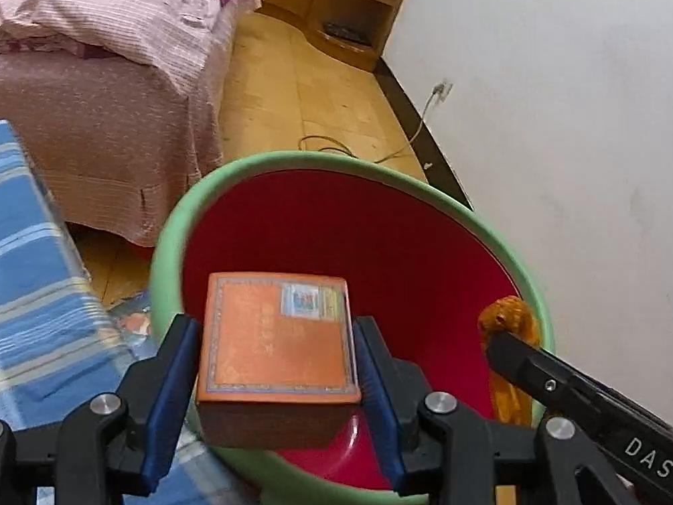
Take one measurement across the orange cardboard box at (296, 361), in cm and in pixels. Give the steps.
Physical size ≈ 3.9 cm
Edge pixels: (200, 358), (354, 364)
Size in the image = √((354 − 200)² + (364 − 358)²) = 154 px
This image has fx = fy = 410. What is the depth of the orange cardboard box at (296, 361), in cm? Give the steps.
Depth = focal length × physical size ÷ size in the image = 410 × 3.9 ÷ 154 = 10.4 cm
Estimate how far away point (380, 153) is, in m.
1.586
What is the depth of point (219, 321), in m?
0.106
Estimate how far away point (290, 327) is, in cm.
10.6
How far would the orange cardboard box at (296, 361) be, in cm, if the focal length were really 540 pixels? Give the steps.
Depth = focal length × physical size ÷ size in the image = 540 × 3.9 ÷ 154 = 13.7 cm
